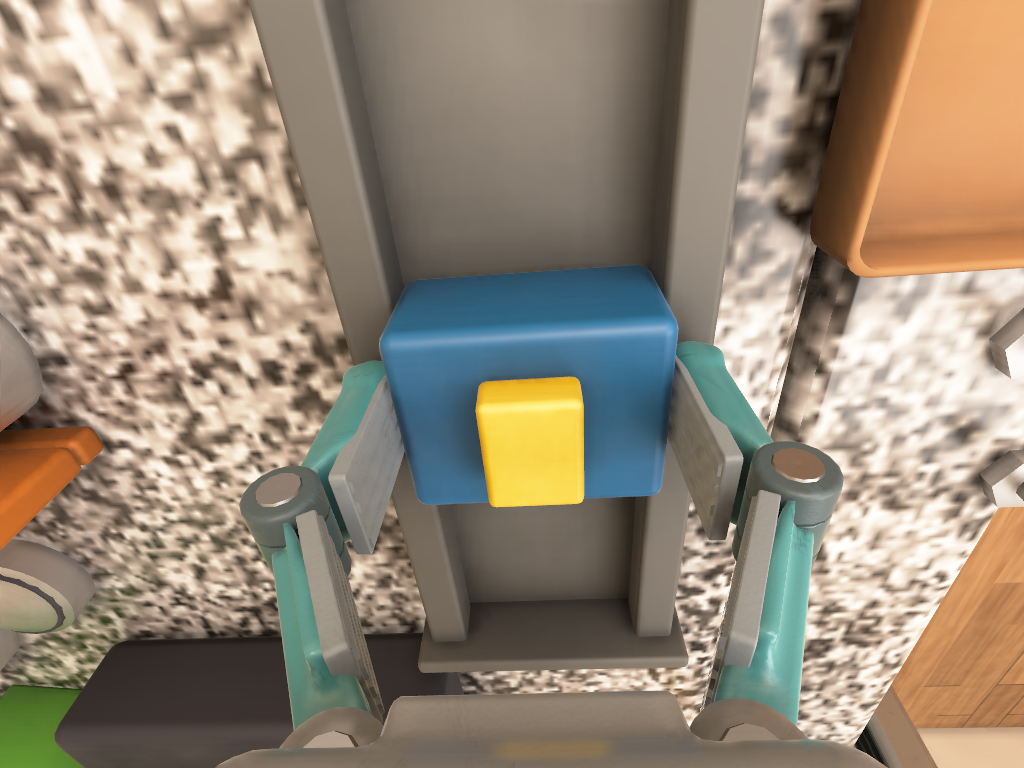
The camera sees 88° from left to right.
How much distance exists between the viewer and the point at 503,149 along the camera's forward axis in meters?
0.132

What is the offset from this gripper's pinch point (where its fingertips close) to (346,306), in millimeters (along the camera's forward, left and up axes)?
(1, 48, 27)

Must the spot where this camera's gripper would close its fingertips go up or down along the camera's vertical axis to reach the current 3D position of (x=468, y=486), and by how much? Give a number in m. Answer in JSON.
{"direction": "down", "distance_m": 0.021}

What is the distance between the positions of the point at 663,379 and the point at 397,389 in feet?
0.208

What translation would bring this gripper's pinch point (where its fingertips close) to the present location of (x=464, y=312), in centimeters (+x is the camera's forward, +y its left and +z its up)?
(-0.8, 1.7, 2.4)

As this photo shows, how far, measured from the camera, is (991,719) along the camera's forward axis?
2.102 meters

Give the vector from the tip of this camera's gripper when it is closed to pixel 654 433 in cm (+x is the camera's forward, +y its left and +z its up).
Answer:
(-0.3, -3.1, -0.6)

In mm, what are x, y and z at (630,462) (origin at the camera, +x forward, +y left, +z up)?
(138, -31, -21)

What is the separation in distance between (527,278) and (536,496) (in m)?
0.058

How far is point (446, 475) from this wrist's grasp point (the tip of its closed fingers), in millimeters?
30

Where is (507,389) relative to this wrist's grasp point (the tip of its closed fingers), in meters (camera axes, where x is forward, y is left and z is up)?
(-0.016, 0.006, 0.005)

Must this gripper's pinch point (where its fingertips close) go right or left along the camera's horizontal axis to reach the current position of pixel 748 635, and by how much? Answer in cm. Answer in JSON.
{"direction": "right", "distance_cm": 2.7}

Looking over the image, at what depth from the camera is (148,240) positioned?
15.7cm

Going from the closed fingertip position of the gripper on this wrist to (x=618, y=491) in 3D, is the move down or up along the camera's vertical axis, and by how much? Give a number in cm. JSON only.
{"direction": "down", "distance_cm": 2.3}

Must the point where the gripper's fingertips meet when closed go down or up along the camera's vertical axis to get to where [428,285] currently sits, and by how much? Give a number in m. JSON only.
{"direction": "up", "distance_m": 0.034}

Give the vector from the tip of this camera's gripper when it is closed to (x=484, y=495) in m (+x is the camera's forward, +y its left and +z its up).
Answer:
(0.010, 0.013, -0.024)

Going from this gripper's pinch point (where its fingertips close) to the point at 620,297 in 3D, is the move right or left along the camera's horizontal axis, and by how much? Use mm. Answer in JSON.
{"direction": "right", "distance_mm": 21}

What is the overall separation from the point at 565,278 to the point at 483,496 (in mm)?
64

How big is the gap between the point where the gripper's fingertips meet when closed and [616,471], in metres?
0.028

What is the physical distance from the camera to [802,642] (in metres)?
0.077
